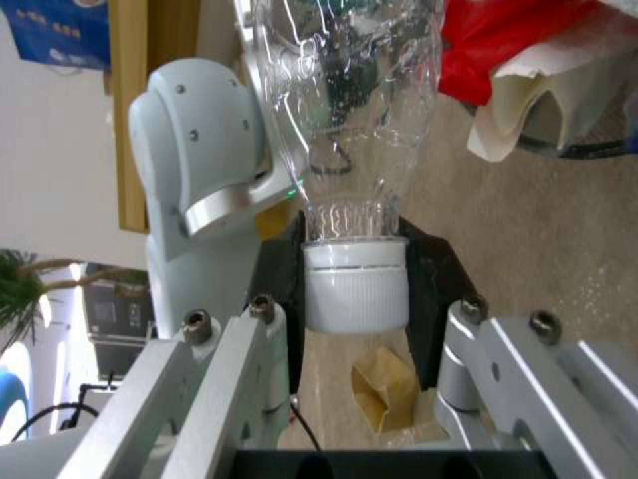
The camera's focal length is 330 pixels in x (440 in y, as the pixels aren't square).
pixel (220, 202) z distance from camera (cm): 24.1
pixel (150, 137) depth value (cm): 22.5
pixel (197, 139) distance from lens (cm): 22.9
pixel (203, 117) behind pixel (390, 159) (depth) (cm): 11.5
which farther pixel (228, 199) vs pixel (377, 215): pixel (228, 199)
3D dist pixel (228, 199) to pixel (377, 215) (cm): 15.6
